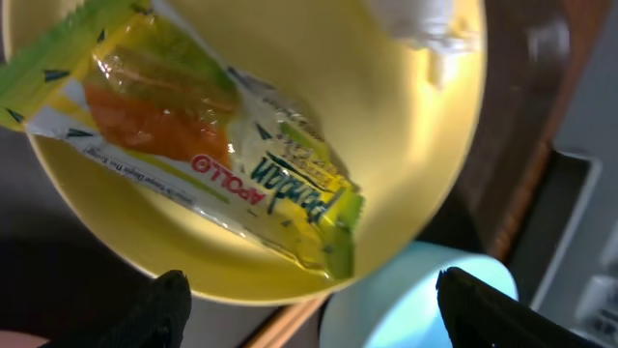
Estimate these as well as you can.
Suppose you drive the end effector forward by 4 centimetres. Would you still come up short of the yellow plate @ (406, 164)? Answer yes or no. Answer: Yes.
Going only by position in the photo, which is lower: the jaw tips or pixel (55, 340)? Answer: Pixel (55, 340).
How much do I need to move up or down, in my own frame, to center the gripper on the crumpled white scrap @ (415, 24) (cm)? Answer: Up by 7.1 centimetres.
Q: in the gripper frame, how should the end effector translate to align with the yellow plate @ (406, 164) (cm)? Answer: Right by 5.1 centimetres / up by 0.4 centimetres.
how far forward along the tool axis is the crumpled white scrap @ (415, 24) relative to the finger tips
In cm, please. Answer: Around 8.5 centimetres.
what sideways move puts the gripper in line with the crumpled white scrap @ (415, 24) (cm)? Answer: Right by 4.7 centimetres.
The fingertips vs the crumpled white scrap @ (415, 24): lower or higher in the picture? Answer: Lower.
